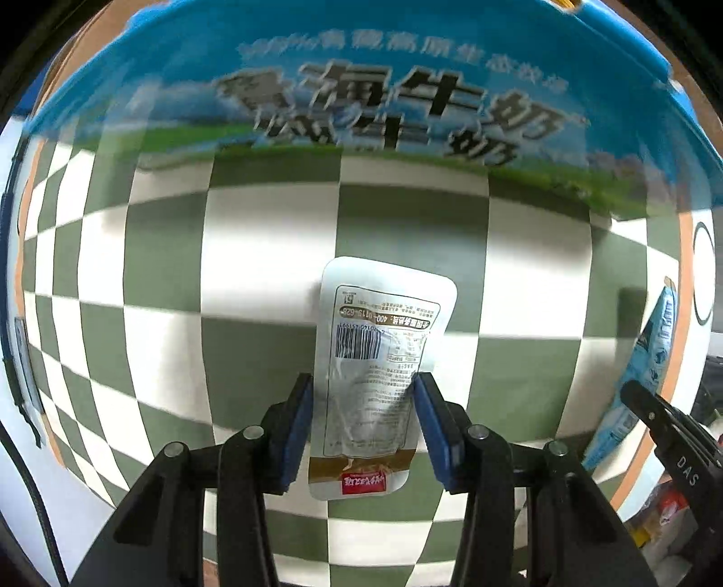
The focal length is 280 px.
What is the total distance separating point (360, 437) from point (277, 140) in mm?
127

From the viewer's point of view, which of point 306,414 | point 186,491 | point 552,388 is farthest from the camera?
point 552,388

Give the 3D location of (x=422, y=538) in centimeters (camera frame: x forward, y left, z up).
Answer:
(14.1, -4.1, -16.2)

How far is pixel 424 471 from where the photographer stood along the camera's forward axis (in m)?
0.129

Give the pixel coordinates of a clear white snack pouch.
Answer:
(380,343)

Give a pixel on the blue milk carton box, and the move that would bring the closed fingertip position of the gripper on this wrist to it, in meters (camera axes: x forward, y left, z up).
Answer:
(384,100), offset (-0.069, -0.006, 0.092)

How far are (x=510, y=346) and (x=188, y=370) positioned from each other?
16.1cm

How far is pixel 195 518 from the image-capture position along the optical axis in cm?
4.8

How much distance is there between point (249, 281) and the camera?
115 millimetres

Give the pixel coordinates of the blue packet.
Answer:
[651,361]

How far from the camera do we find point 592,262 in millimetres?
110

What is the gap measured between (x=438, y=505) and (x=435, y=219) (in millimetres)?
161

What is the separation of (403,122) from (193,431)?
0.183 m

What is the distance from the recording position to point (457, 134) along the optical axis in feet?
0.251

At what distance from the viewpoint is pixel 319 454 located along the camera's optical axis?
0.362ft

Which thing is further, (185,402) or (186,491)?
(185,402)

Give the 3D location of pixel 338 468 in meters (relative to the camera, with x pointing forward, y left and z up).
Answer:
(0.112, 0.011, -0.074)

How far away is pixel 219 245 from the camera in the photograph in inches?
4.44

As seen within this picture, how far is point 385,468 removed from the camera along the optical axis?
0.371 ft
